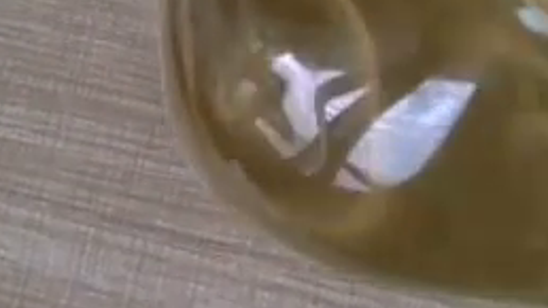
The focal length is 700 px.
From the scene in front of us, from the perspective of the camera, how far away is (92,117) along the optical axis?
0.190 metres

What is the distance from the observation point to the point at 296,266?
0.201 m

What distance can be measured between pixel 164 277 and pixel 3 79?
0.232 ft

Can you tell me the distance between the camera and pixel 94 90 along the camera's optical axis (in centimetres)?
19.0

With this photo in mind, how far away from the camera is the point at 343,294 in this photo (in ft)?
0.670

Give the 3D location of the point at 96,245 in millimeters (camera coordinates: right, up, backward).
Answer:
(-49, -25, -190)

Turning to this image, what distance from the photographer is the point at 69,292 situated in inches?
7.40

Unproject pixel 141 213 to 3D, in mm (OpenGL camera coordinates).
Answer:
(-37, -16, -193)

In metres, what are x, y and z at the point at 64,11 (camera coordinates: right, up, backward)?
(-0.060, 0.040, -0.189)

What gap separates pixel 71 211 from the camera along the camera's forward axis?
0.618ft

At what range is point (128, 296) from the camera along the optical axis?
0.192 meters

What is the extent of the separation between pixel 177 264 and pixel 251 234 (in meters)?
0.022

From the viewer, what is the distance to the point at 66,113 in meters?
0.189

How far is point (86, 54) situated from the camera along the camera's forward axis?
0.190 m
